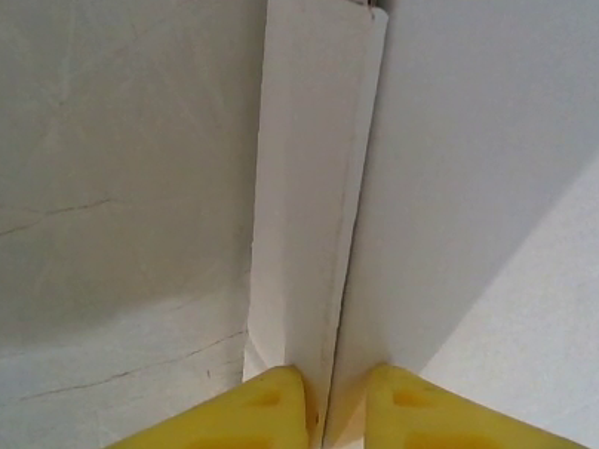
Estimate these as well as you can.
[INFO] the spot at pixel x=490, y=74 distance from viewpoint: 77 mm
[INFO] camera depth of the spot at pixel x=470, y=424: 72 mm
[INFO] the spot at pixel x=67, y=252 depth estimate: 90 mm
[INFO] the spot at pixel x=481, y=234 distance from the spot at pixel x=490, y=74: 28 mm
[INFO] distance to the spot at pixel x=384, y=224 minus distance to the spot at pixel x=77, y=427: -26 mm
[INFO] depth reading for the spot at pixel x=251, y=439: 73 mm
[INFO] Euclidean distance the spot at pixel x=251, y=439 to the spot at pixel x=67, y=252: 40 mm
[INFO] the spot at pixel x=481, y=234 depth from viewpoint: 93 mm
